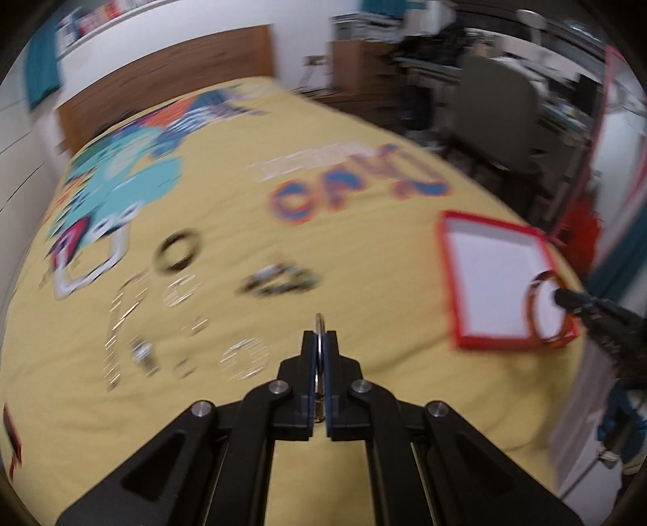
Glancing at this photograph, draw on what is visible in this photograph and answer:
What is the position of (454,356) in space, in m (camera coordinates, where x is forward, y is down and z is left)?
(0.233, 0.093, -0.148)

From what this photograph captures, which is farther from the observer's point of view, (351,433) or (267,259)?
(267,259)

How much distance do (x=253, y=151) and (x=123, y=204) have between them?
355mm

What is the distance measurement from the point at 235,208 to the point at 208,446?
38.9 cm

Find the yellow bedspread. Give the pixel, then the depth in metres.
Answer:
(364, 194), 0.401 metres

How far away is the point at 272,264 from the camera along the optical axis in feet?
1.030

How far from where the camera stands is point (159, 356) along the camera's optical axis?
24.3 cm

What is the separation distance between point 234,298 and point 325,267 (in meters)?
0.119

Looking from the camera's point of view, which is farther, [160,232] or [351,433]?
[160,232]

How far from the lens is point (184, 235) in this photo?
356 mm

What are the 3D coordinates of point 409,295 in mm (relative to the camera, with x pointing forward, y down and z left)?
(286, 28, -108)

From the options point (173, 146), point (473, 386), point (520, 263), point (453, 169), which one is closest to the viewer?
point (473, 386)

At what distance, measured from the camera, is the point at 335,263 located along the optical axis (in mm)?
316

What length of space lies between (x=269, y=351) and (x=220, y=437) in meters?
0.191

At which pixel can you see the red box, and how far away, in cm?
(453, 283), 27.1 cm

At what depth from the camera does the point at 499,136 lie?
681 mm

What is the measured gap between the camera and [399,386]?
22.3 cm

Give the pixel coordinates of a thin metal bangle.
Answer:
(319,324)

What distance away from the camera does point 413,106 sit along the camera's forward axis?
130.7cm

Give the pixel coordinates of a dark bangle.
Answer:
(178, 253)

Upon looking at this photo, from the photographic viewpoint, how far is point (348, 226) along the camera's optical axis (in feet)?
1.181
